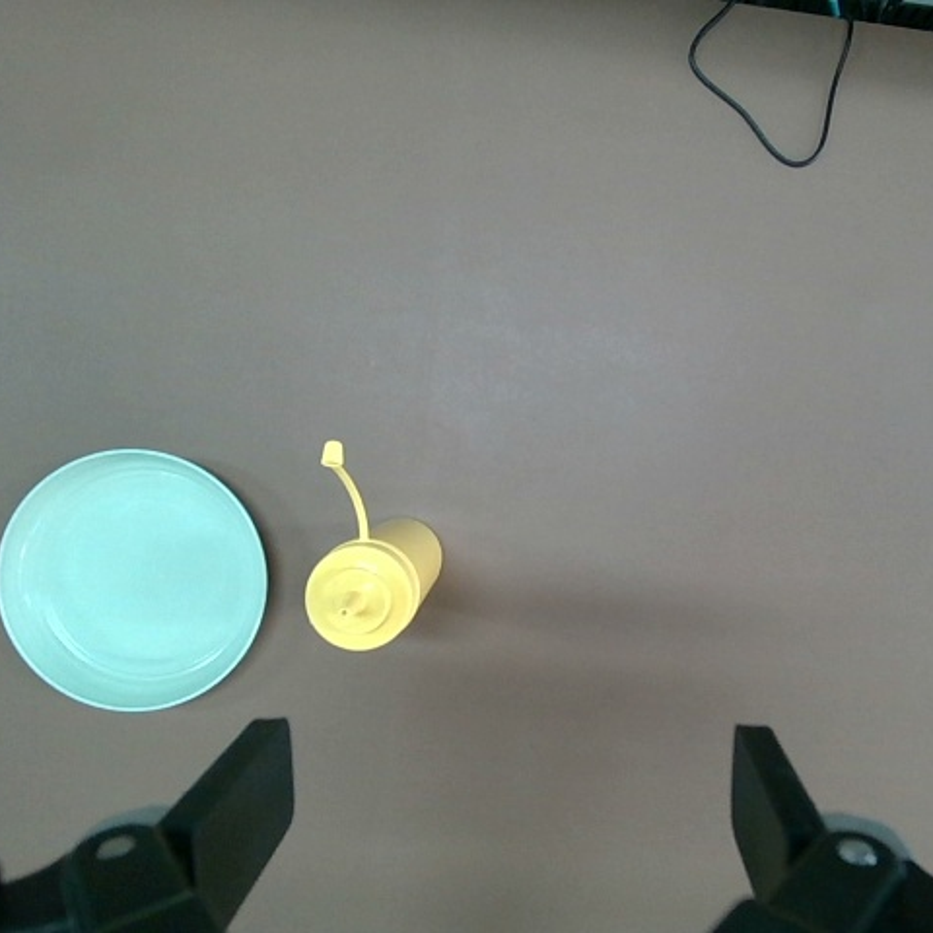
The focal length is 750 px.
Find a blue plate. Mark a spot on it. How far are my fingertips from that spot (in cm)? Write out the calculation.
Where the fingertips would meet: pixel (519, 743), depth ≈ 16.4 cm
Blue plate: pixel (129, 554), depth ≈ 57.7 cm
Forward = object depth - fingertip depth = 57.7 - 16.4 = 41.3 cm
Right of the fingertips ≈ -32.9 cm
Down from the fingertips ≈ 0.6 cm
Distance = √(forward² + right² + down²) = √(41.3² + (-32.9)² + 0.6²) = 52.8 cm
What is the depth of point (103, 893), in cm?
9.7
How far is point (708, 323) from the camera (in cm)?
60.2
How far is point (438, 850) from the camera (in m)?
0.60
